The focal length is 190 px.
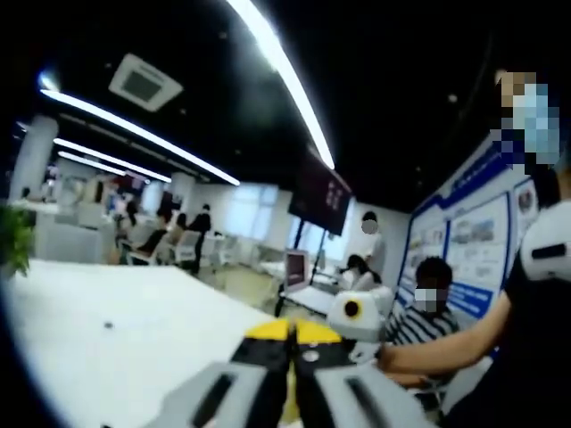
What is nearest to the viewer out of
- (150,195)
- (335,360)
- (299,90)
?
(335,360)

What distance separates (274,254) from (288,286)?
12.290 feet

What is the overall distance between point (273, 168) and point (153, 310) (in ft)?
13.484

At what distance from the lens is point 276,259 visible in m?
4.645

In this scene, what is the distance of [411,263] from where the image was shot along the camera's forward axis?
3.023 metres

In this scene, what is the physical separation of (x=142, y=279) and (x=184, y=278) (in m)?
0.297

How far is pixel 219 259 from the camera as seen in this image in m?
3.048

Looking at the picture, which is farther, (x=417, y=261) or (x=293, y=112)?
(x=417, y=261)

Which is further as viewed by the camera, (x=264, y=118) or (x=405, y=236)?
(x=405, y=236)

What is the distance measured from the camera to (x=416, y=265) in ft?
8.971

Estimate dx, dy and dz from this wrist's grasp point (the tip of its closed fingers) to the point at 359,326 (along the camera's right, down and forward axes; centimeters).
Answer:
(8.2, 6.3, 7.2)

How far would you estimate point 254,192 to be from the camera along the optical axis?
512.9 centimetres

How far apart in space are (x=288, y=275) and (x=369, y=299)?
2.575 feet

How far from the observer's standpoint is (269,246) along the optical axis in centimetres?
473.1

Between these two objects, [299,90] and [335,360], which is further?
[299,90]

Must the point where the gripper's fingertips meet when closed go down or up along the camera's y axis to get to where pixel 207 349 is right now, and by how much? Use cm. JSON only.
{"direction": "down", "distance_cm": 31.0}

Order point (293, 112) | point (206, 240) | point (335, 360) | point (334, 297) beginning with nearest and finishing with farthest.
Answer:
point (335, 360), point (334, 297), point (293, 112), point (206, 240)

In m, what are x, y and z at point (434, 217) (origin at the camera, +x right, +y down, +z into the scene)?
(2.276, -0.260, 2.402)

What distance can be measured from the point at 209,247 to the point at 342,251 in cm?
297.5

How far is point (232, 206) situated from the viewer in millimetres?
5208

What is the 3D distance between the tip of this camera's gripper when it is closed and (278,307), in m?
1.016

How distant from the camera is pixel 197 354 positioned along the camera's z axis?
0.412 metres

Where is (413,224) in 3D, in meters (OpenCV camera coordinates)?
(2.648, -0.196, 3.522)

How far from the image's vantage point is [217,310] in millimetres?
748

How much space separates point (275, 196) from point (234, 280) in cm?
247.1

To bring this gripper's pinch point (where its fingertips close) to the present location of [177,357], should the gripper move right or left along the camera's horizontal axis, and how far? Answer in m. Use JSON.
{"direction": "left", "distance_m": 0.321}

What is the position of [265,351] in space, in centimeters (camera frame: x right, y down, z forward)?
(-1.3, 5.3, 7.1)
